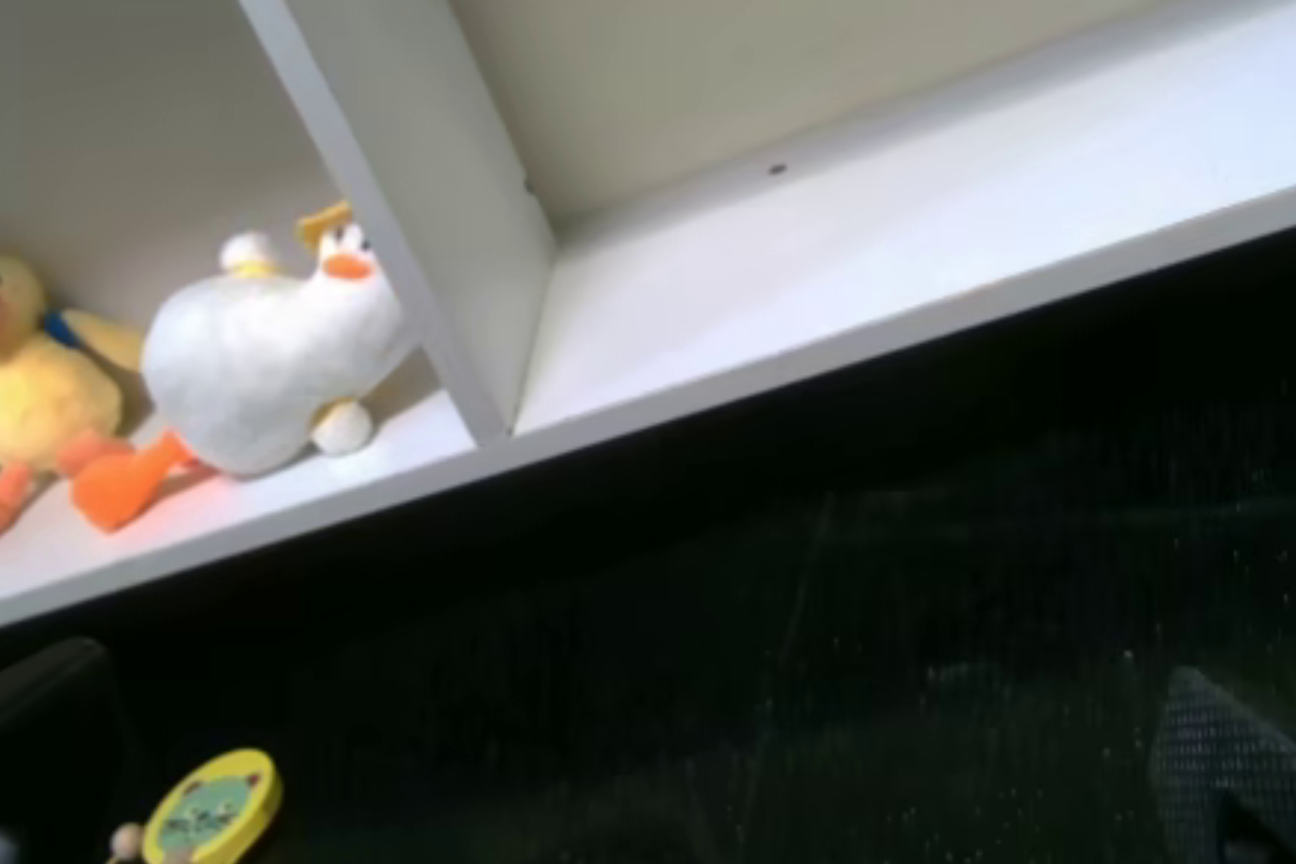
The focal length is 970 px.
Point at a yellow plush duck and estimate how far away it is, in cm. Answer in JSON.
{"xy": [28, 380], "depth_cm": 44.6}
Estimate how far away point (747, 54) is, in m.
0.451
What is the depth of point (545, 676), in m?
0.353
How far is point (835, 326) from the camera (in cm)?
29.9
